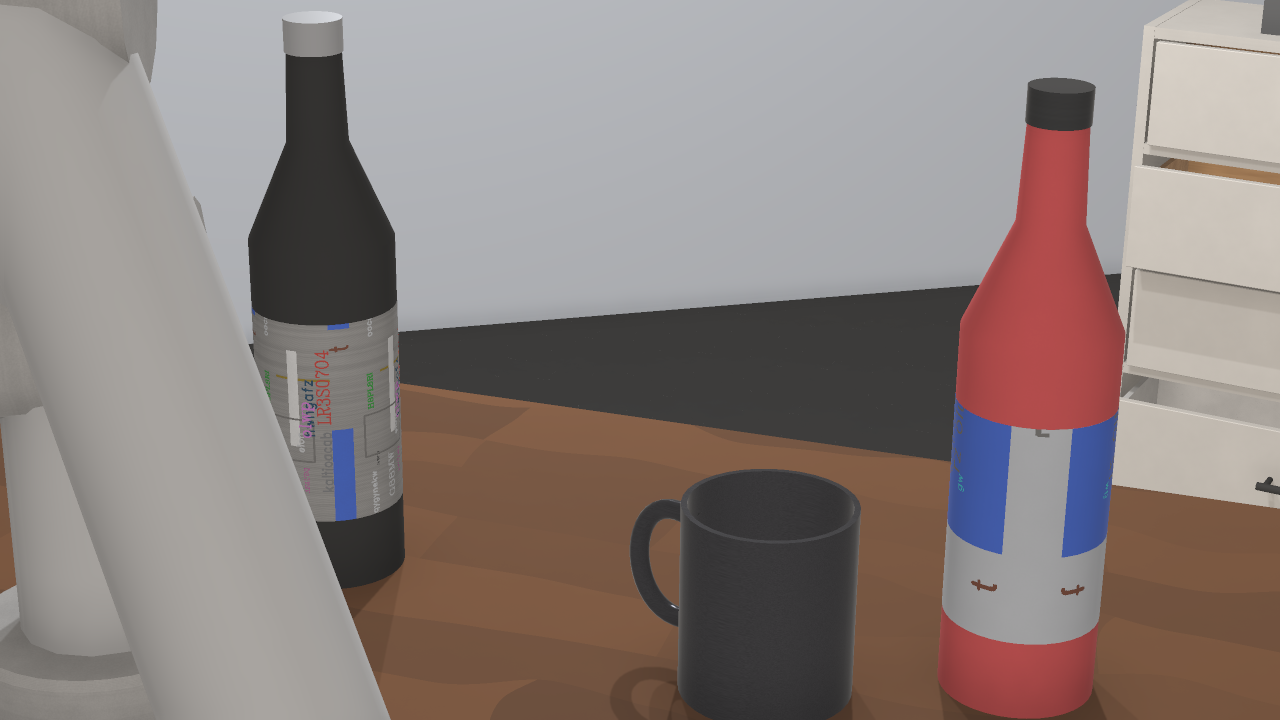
the spot at (710, 638) distance from lens: 103.7cm
the spot at (695, 467) or the mug at (760, 593) nearer camera: the mug at (760, 593)
front-most of the spot at (806, 650), the spot at (937, 369): the spot at (806, 650)
